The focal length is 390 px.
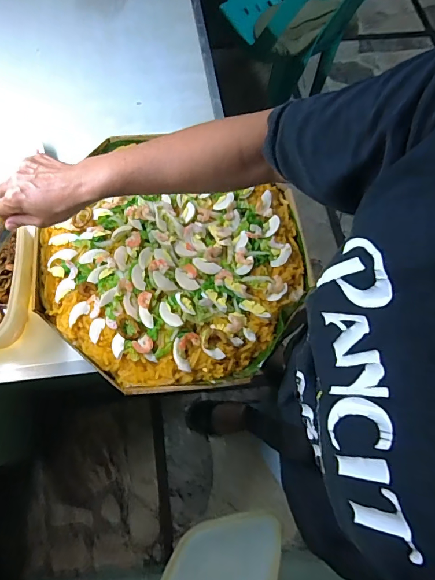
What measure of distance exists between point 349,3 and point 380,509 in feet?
3.906

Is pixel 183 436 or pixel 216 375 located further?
pixel 183 436

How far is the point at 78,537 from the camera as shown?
1128mm

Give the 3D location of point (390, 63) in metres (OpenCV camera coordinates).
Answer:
(0.741, -1.017, 1.749)

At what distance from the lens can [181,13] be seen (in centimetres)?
77.1

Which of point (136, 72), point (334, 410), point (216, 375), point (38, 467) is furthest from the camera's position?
point (38, 467)

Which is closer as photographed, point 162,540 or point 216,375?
point 216,375

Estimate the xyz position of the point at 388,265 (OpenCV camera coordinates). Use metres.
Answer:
(0.106, -0.020, 0.272)

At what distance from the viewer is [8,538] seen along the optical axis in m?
1.037

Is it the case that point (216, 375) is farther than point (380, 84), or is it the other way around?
point (216, 375)

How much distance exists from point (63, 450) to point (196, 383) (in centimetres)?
71.3

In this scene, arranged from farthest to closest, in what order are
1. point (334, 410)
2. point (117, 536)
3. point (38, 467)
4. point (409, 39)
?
point (409, 39) > point (117, 536) > point (38, 467) > point (334, 410)

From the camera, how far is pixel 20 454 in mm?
989

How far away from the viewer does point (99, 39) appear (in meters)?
0.718

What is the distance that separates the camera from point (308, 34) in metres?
1.153

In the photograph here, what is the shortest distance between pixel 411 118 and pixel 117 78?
61.9cm

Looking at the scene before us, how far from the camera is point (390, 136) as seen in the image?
271 millimetres

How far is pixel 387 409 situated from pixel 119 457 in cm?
107.2

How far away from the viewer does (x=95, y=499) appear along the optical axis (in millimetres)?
1140

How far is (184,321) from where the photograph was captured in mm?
549

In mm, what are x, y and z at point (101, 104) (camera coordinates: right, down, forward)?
(-228, -363, 694)

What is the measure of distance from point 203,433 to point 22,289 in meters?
0.840

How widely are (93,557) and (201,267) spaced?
972 millimetres
